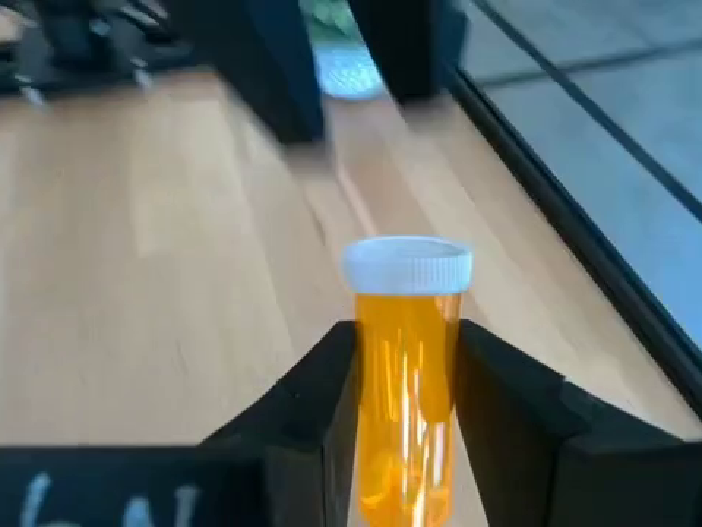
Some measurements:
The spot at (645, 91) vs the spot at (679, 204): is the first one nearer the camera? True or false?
false
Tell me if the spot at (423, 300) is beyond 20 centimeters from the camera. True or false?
false
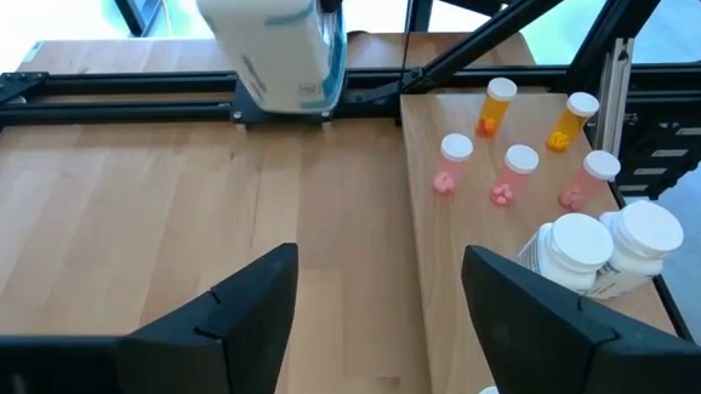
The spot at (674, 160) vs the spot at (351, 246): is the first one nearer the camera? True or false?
false
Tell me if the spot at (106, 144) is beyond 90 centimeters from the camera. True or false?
false
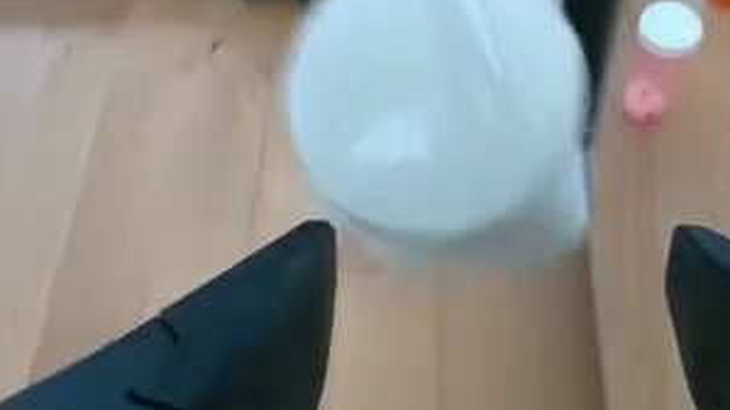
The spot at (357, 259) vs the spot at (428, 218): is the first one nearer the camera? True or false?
false
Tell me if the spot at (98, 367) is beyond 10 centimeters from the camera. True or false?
false
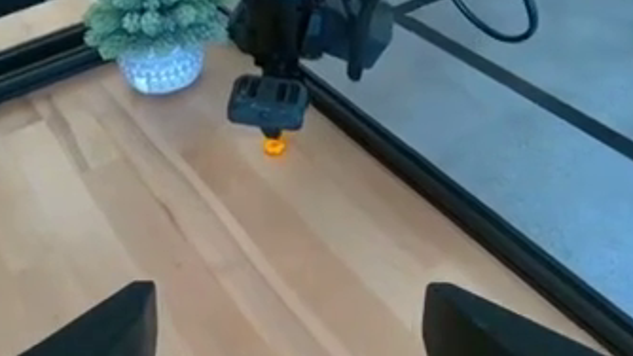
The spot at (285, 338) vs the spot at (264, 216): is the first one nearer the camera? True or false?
true
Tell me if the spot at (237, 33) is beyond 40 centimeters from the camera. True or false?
true
